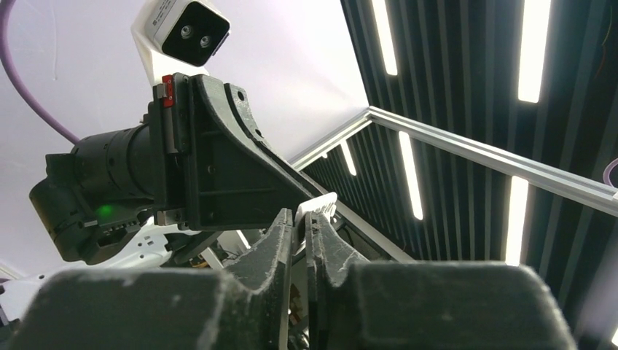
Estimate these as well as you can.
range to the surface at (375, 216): 406 centimetres
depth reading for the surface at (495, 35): 186 centimetres
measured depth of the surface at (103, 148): 24 centimetres
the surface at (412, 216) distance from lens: 354 centimetres
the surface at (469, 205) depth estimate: 279 centimetres
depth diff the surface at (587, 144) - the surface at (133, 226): 149 centimetres
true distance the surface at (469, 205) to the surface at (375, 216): 142 centimetres
